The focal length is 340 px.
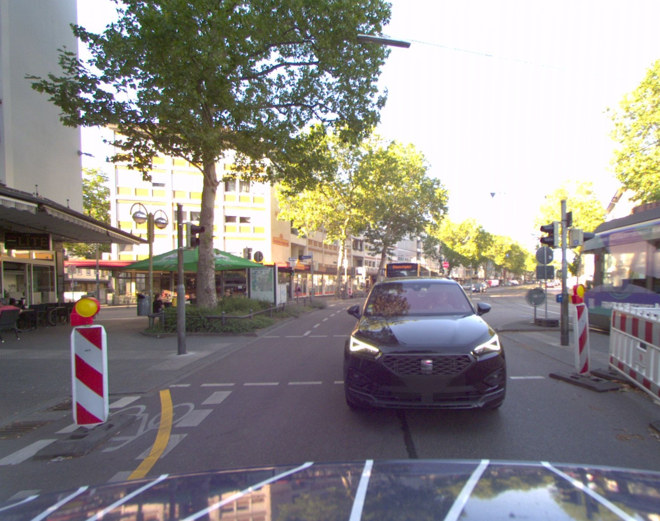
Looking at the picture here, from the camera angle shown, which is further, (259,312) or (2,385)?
(259,312)

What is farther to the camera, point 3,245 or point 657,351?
point 3,245

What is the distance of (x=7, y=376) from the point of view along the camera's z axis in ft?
22.7

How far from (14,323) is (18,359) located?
2.43 metres

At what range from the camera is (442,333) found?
397 cm

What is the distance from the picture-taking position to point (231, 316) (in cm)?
1172

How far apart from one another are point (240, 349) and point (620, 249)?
10.2 m

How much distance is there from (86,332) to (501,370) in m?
14.2

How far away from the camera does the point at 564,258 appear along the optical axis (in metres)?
7.14

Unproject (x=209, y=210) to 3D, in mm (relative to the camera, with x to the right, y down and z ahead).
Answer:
(-4170, -1729, 13050)

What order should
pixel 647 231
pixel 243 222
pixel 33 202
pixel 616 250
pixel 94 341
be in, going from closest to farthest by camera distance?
pixel 647 231 → pixel 616 250 → pixel 33 202 → pixel 94 341 → pixel 243 222

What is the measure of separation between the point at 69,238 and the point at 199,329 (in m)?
8.89

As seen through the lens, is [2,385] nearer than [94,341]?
Yes

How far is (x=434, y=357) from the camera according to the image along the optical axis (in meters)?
3.28

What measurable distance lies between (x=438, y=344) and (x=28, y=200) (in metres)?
10.4

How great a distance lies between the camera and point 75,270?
1057 inches

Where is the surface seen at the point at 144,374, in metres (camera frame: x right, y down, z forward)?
(-3.52, 2.21, 6.93)

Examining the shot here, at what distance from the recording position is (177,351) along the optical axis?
306 inches

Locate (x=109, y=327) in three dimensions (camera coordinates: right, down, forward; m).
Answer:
(-8.48, 2.66, 14.32)

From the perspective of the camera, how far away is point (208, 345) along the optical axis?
9781 millimetres

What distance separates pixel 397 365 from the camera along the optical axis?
3.17 metres

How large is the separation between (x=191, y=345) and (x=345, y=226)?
22.3 metres

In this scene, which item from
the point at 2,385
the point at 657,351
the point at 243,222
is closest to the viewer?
the point at 657,351
